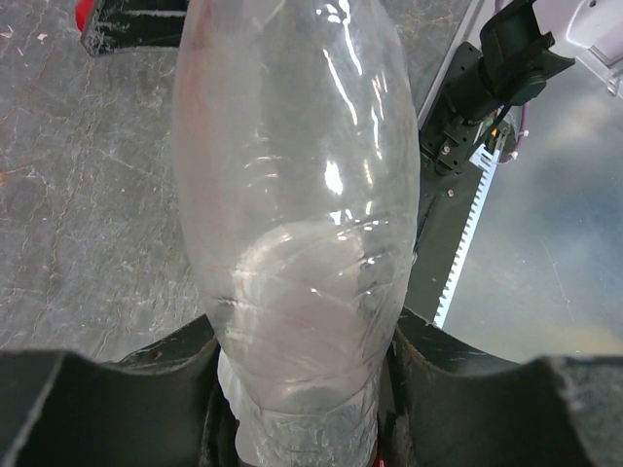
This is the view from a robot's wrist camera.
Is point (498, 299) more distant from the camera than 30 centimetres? Yes.
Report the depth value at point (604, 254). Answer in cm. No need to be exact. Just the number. 55
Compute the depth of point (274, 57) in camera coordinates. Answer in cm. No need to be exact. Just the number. 7
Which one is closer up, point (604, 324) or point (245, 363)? point (245, 363)
